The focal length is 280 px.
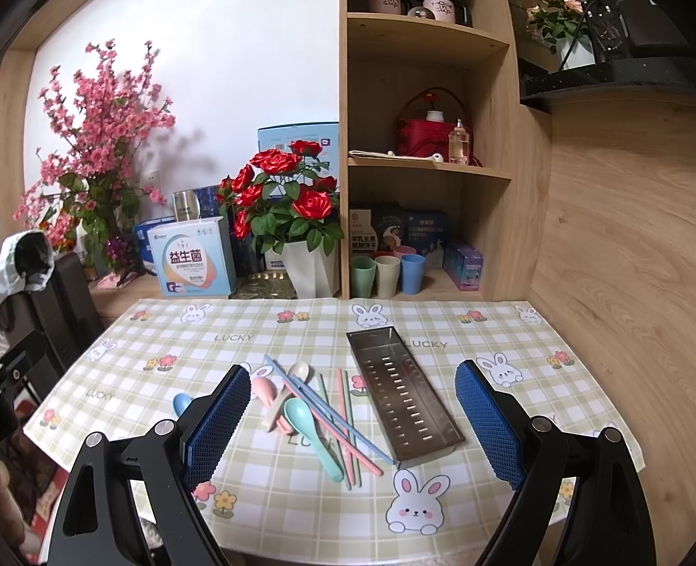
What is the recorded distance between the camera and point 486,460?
0.986 ft

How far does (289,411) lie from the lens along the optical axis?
15.26 inches

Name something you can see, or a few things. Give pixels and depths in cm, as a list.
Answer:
- pink spoon (266, 393): 42.2 cm
- teal spoon (312, 430): 35.8 cm
- metal tray (403, 393): 43.9 cm
- cream spoon (299, 372): 47.0 cm
- table (561, 402): 36.9 cm

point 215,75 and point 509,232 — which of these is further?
point 215,75

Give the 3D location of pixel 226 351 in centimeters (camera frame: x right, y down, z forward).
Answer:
(-25.4, 14.1, 53.8)

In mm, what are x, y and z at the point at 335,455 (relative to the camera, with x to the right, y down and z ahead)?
(-18, 234, 334)

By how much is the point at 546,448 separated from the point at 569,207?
2.317ft

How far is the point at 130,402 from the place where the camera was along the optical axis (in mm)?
374

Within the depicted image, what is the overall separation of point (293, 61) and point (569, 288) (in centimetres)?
110.2

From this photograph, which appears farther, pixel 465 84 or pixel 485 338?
pixel 465 84

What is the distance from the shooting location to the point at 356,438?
0.361 m

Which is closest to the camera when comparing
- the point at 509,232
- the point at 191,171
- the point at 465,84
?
the point at 509,232

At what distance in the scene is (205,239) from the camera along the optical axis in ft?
2.460

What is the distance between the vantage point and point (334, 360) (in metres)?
0.519

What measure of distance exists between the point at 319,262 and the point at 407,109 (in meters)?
0.577

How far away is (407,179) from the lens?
0.931m

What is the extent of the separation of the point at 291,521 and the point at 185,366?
37.8 centimetres

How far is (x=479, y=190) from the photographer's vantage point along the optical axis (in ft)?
2.543
